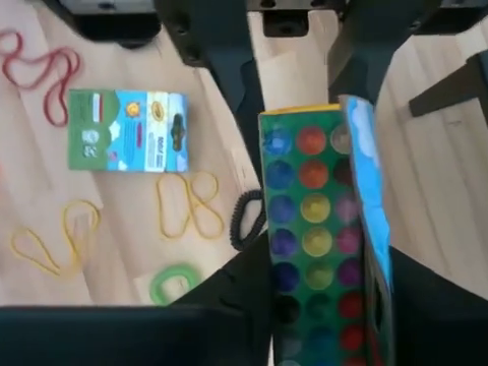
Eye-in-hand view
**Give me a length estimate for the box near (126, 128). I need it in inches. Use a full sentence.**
The length of the box near (126, 128) is about 4 inches.

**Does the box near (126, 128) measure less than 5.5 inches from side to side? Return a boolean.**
true

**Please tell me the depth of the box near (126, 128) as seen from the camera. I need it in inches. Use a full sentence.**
The range from the camera to the box near (126, 128) is 12 inches.

